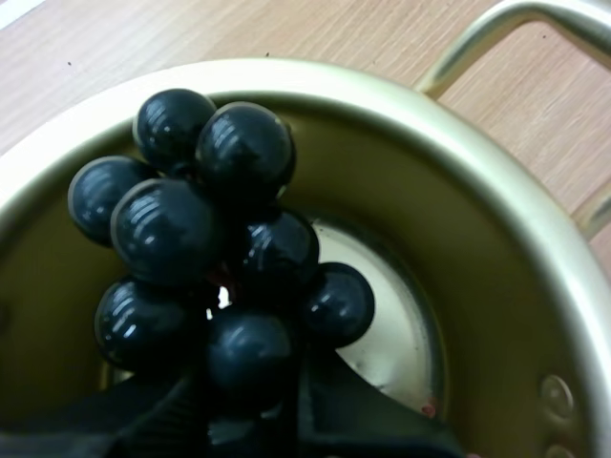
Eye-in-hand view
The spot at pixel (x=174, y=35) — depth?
approx. 180 mm
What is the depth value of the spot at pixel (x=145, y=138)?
approx. 84 mm
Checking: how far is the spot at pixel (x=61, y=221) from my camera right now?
approx. 99 mm
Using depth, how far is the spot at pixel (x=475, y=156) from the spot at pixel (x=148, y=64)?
approx. 160 mm
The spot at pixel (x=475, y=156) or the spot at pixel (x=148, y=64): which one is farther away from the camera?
the spot at pixel (x=148, y=64)
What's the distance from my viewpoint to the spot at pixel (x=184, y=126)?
approx. 83 mm
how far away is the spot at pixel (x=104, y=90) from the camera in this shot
approx. 175 mm
